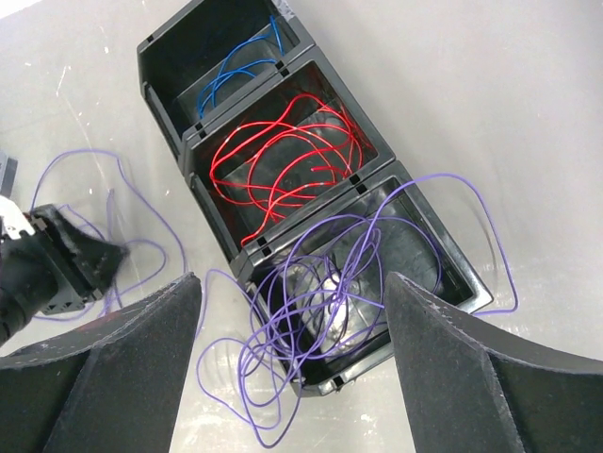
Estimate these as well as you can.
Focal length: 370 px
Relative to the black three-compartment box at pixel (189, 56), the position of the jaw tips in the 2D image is lower.
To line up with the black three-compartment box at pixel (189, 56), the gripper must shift left.
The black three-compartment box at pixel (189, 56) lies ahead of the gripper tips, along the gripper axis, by 0.300 m.
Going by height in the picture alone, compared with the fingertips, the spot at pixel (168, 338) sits lower.
